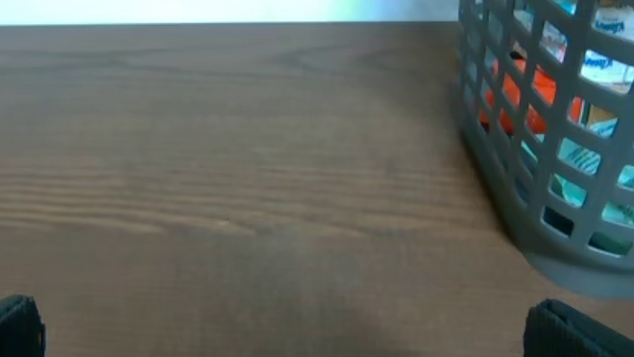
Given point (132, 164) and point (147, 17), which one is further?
point (147, 17)

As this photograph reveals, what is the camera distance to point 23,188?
0.362 metres

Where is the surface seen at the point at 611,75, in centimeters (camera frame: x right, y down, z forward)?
(13.5, -4.8, 23.3)

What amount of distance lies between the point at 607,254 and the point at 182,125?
1.063 ft

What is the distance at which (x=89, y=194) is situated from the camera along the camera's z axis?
0.359m

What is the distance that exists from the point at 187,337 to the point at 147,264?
62 millimetres

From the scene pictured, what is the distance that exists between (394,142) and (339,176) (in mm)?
64

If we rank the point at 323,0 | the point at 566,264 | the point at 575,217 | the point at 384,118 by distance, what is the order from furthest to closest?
1. the point at 323,0
2. the point at 384,118
3. the point at 566,264
4. the point at 575,217

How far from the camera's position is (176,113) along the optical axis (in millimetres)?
444

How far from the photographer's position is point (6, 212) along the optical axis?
0.342 m

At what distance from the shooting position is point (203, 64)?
51.8 centimetres

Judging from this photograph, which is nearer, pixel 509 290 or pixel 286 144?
pixel 509 290

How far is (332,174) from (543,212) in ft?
0.497

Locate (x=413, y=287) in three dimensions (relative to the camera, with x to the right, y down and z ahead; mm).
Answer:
(56, 64, 303)

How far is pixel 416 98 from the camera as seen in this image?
46.8 cm

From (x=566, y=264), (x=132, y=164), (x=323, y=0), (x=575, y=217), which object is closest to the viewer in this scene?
(x=575, y=217)

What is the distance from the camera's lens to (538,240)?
0.301 m

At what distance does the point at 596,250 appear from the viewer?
0.899 ft

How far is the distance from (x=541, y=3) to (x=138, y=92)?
14.39 inches

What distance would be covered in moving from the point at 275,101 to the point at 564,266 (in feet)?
0.898

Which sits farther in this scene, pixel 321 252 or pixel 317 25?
pixel 317 25

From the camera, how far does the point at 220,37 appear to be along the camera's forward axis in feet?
1.869

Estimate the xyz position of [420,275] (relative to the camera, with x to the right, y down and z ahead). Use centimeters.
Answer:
(6.2, 5.8, 31.0)
